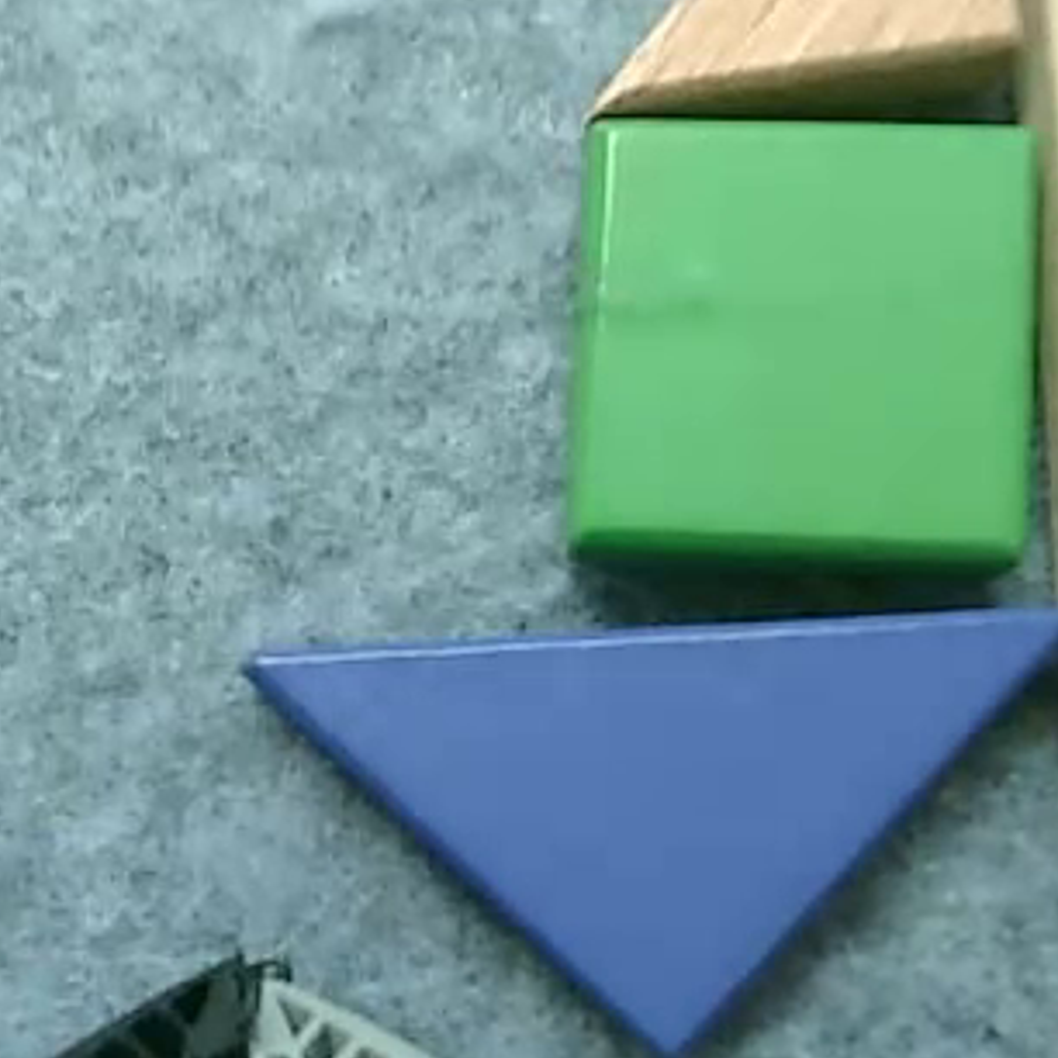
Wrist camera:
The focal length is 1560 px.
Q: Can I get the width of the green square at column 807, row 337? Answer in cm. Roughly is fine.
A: approx. 3 cm
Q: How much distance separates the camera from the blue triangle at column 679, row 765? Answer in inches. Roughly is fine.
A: approx. 5 in
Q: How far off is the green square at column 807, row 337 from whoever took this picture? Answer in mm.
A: approx. 117 mm
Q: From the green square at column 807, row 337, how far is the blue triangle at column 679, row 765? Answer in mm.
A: approx. 34 mm
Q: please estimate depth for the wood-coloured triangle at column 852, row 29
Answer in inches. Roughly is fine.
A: approx. 5 in
